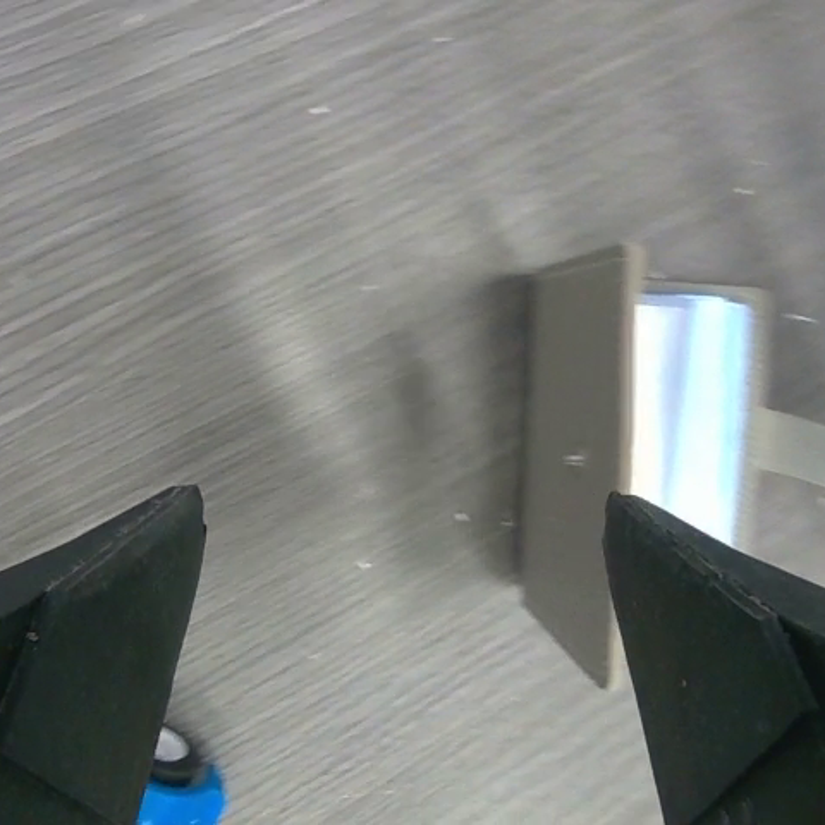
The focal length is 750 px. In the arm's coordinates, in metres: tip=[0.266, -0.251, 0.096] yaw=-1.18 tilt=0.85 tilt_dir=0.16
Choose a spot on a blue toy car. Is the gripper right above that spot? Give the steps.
Blue toy car: pixel (193, 777)
Going straight down, the gripper lands at: (334, 460)
Error right in the image ≈ -0.044 m
Error up in the image ≈ -0.088 m
Image right, in the arm's axes = (cos(yaw), sin(yaw)) = (cos(-1.18), sin(-1.18)) = (0.381, -0.925)
Image up, in the arm's axes = (-sin(yaw), cos(yaw)) = (0.925, 0.381)
Move = error right * image right + error up * image up = -0.044 * (0.381, -0.925) + (-0.088) * (0.925, 0.381) = (-0.098, 0.007) m
Target = tip + move = (0.266, -0.251) + (-0.098, 0.007) = (0.168, -0.244) m
Distance to move = sqrt((-0.098)^2 + 0.007^2) = 0.098 m
Lined up (within 0.02 m)? 0.098 >= 0.02, so no
